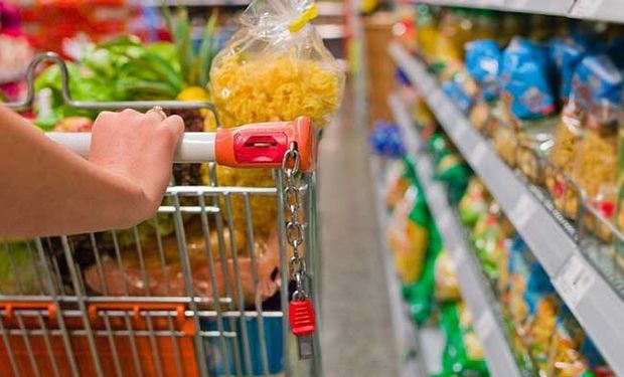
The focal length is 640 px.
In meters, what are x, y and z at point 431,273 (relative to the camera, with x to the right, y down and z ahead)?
(0.40, 0.29, 2.12)

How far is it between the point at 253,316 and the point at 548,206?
1.67 feet

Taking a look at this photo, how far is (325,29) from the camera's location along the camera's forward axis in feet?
22.6

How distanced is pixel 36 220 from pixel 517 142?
36.6 inches

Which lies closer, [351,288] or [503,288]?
[503,288]

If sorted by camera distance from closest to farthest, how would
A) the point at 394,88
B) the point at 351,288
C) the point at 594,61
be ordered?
1. the point at 594,61
2. the point at 351,288
3. the point at 394,88

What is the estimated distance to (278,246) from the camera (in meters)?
0.88

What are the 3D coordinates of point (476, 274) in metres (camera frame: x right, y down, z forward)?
(0.38, 0.20, 1.48)

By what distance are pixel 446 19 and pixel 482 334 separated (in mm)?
1447

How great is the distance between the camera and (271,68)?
0.81m

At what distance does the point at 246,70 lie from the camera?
0.82 metres

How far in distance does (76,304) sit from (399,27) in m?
2.72

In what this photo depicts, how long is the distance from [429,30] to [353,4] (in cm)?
251

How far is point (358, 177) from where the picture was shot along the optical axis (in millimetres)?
3936

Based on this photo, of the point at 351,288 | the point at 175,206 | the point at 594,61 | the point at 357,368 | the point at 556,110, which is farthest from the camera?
the point at 351,288

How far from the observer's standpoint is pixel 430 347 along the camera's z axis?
1955 millimetres

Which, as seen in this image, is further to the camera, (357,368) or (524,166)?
(357,368)

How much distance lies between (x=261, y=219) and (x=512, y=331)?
58 cm

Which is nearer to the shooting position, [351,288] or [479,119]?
[479,119]

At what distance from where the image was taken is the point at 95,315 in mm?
864

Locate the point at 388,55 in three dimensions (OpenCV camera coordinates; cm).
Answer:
(46, -80, 383)

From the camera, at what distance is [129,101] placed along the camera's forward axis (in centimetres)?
105

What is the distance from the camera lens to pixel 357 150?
459 cm
